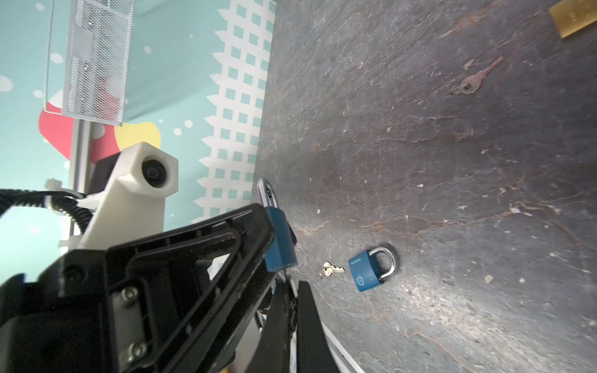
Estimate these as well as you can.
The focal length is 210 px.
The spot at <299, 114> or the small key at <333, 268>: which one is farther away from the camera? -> It's the spot at <299, 114>.
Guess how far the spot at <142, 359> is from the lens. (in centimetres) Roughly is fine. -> Somewhere near 8 centimetres.
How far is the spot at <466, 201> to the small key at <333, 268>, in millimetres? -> Roughly 193 millimetres in a straight line.
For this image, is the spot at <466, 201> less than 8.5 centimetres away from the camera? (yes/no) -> No
